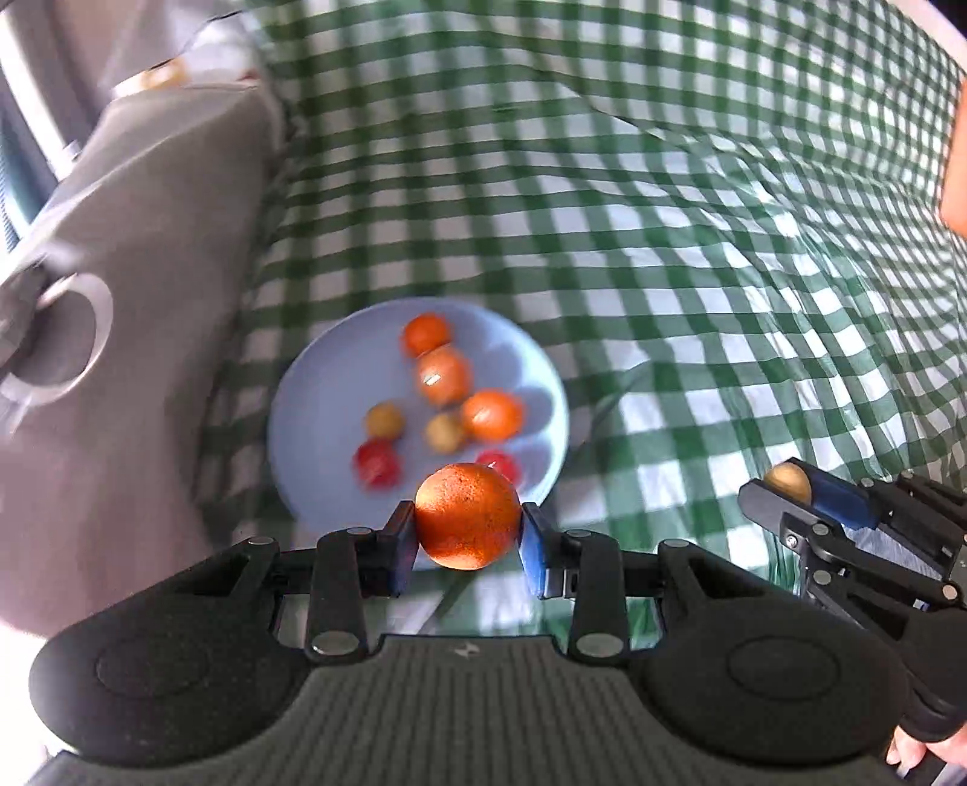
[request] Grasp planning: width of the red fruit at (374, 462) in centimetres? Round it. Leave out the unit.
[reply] 3
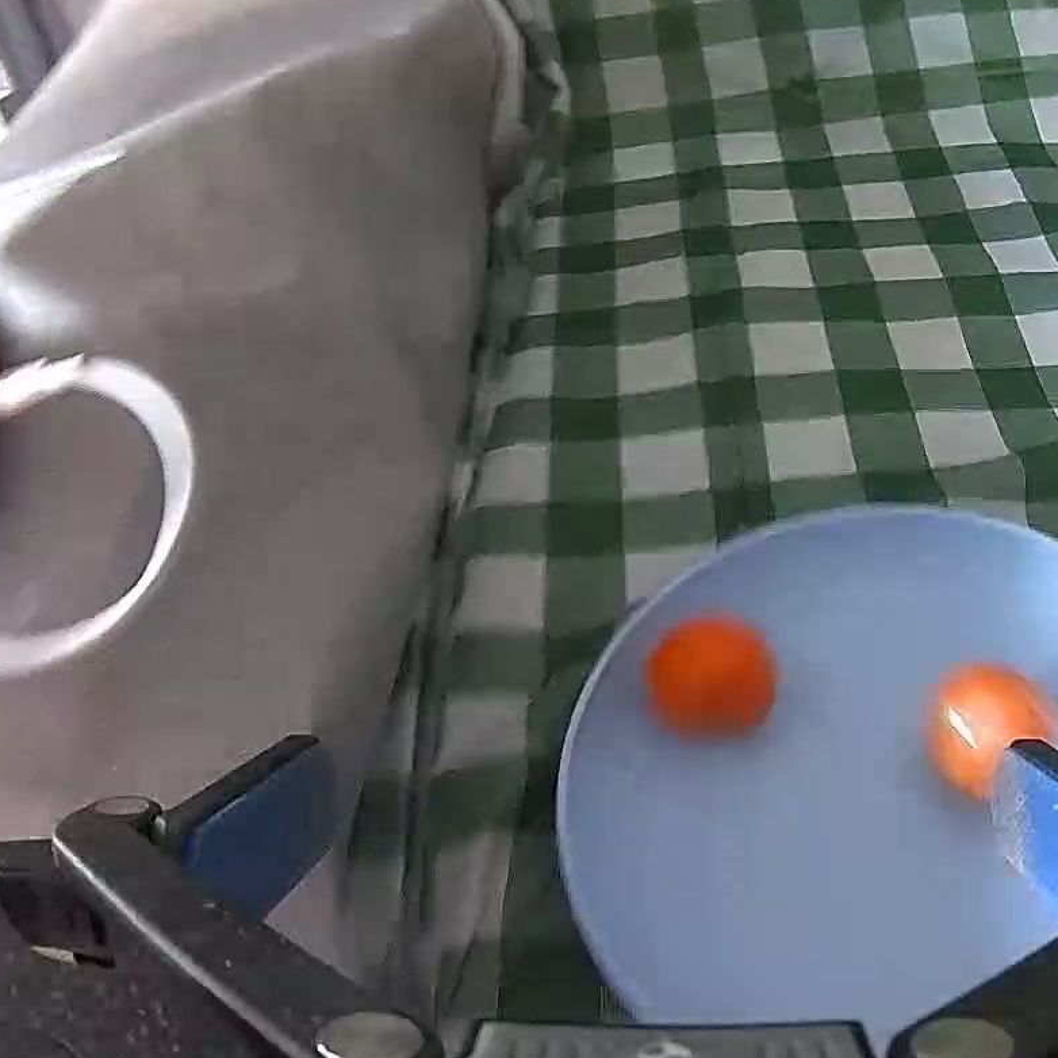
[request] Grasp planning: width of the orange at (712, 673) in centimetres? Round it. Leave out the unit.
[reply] 4
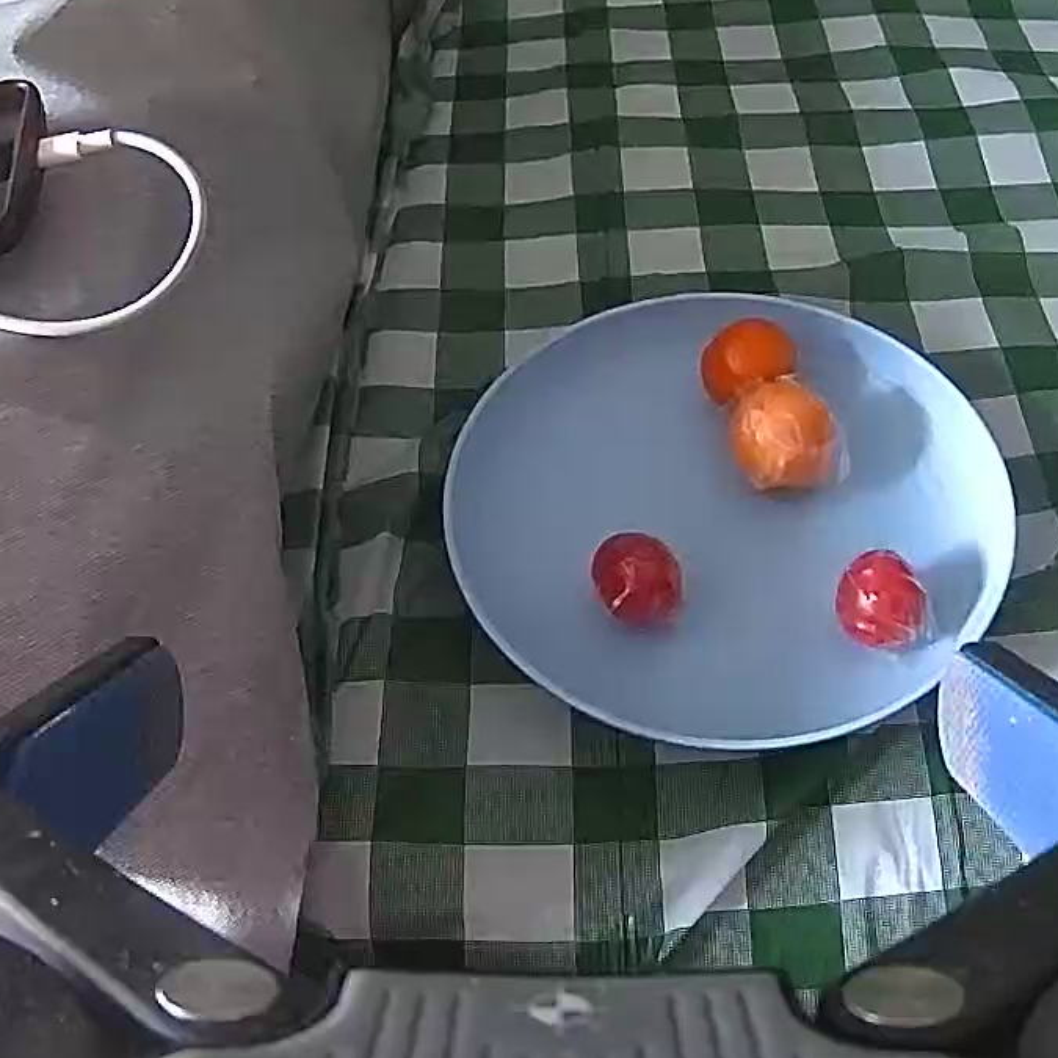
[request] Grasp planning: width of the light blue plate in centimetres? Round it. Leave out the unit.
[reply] 19
